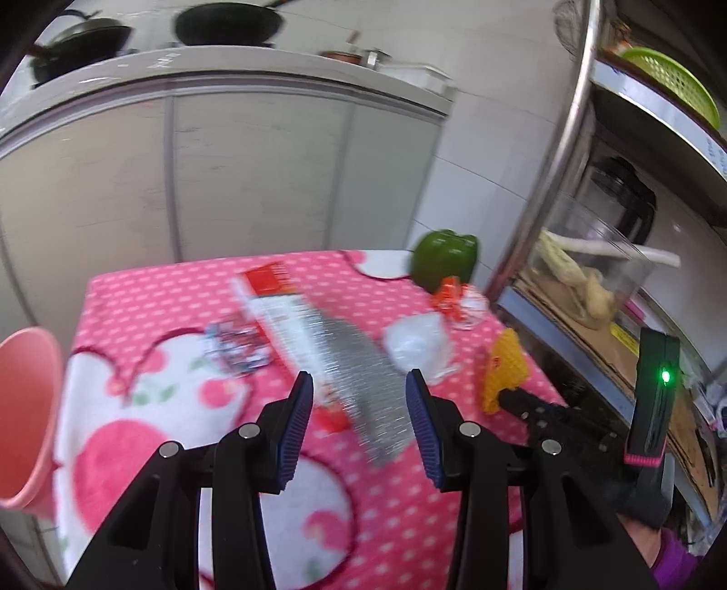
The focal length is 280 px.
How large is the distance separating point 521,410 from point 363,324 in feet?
0.58

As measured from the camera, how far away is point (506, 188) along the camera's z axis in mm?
666

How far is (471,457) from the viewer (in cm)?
6.7

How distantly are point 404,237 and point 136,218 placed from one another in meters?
0.84

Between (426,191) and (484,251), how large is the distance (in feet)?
0.93

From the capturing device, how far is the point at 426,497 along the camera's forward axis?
167 mm

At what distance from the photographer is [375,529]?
14.4 cm

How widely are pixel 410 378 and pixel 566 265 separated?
0.42 metres

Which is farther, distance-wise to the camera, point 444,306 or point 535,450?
point 444,306

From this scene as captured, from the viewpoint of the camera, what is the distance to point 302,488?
15.9 cm

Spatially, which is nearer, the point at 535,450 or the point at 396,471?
the point at 535,450

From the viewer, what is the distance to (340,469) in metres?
0.18

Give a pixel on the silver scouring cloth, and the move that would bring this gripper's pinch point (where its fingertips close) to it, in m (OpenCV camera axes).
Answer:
[359, 386], offset (-0.001, 0.022, 0.067)

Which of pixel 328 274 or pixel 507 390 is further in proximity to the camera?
pixel 328 274

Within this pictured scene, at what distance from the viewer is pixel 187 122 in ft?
1.07

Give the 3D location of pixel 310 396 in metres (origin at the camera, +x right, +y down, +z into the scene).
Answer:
(-0.022, 0.038, 0.114)

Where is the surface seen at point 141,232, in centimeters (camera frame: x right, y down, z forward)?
(-40.7, -14.1, 38.8)

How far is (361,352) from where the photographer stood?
0.22 m
